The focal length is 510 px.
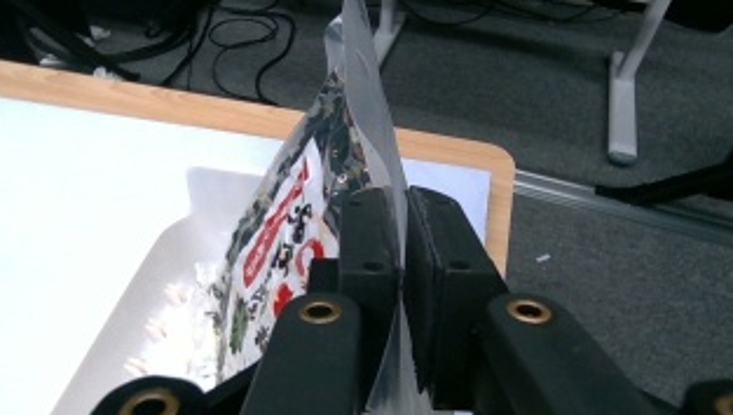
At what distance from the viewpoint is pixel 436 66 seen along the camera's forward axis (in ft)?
4.971

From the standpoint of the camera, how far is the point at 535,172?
1252 millimetres

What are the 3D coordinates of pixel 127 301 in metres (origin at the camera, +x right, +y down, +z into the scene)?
(-0.133, 0.052, 0.278)

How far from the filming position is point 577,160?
4.209 ft

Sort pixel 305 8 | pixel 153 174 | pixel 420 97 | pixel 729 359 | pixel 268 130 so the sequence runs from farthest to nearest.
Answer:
pixel 305 8 > pixel 420 97 > pixel 729 359 > pixel 268 130 > pixel 153 174

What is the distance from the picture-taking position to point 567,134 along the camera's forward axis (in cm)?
134.0

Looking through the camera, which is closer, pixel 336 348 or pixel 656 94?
pixel 336 348

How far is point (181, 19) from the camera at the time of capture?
1.619 meters

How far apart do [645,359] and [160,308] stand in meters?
0.934

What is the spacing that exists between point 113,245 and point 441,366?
0.331 metres

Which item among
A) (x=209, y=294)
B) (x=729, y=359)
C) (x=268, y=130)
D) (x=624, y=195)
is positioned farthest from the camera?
(x=624, y=195)

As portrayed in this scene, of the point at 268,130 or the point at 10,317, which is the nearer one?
the point at 10,317

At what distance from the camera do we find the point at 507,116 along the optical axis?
1.384 meters

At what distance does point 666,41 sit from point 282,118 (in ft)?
5.274

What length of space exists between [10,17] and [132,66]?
12.86 inches

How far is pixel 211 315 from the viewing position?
30.1cm

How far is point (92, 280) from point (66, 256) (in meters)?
0.031

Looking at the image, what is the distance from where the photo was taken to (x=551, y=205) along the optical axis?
117.5 centimetres

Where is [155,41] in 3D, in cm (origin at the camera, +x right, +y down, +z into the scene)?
(-66.4, -52.4, 158.5)

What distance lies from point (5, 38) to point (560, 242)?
1552 mm

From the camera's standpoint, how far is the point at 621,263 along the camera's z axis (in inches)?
42.55

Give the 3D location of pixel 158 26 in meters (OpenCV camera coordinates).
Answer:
(-0.654, -0.566, 1.578)

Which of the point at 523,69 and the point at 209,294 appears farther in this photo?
the point at 523,69
